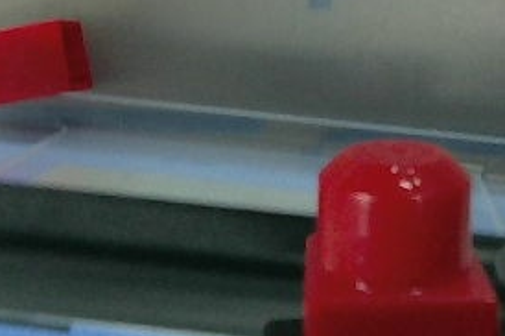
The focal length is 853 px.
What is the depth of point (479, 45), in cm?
39.1
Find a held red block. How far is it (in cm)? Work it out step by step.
Position in the image: (399, 316)
Edges: (305, 319), (500, 319)
Span in the image = 500 - 305 = 195 px
True span ≈ 3.4 cm
Distance = focal length · true span / span in the image = 853 · 3.4 / 195 = 14.9 cm
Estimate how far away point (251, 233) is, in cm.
22.7
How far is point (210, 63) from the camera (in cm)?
39.4
